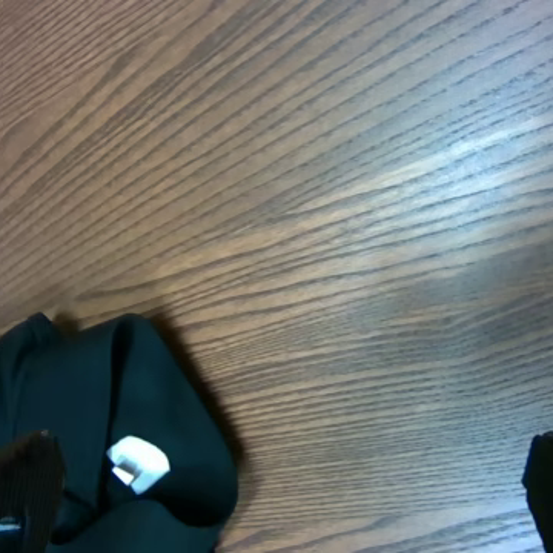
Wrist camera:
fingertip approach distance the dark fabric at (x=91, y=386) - 146 mm.
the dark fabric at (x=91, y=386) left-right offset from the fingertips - 110 mm left.
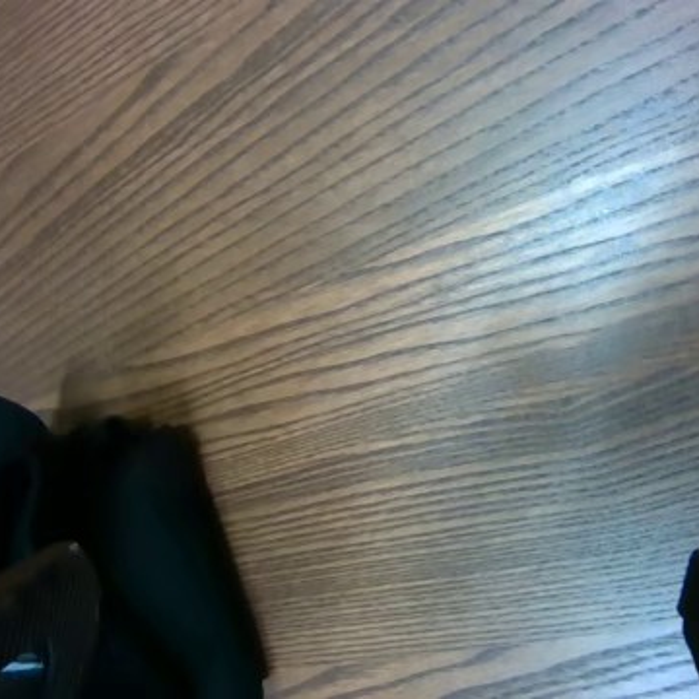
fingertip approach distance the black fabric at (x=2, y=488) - 133 mm.
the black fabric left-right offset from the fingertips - 157 mm left.
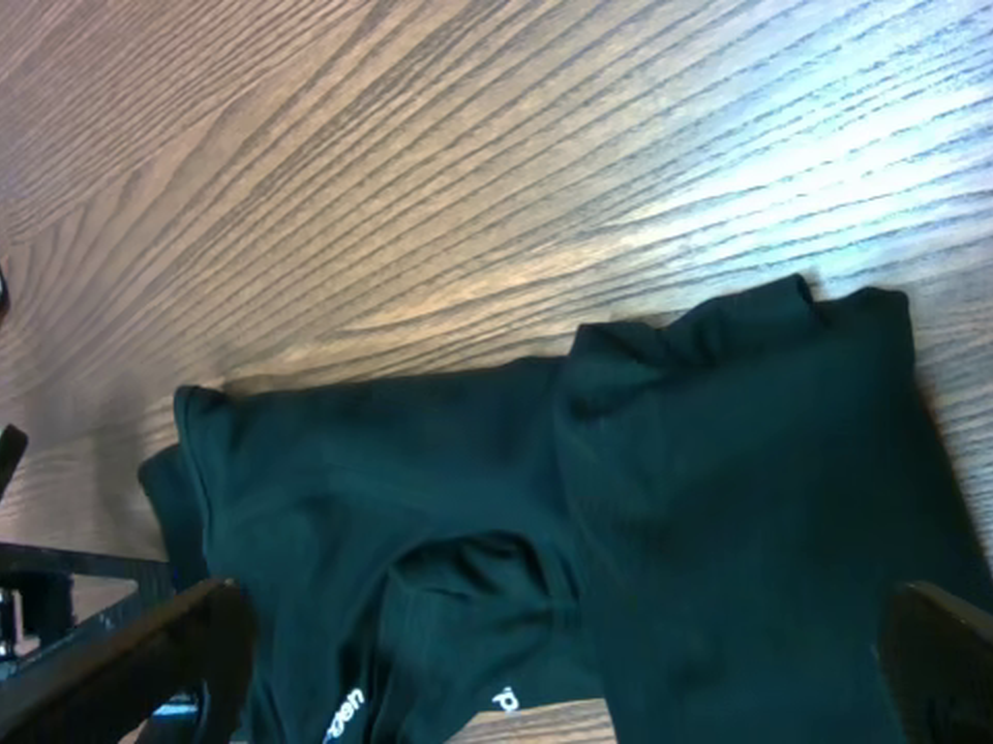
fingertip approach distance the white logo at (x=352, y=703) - 124 mm.
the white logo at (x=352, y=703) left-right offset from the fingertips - 90 mm left.
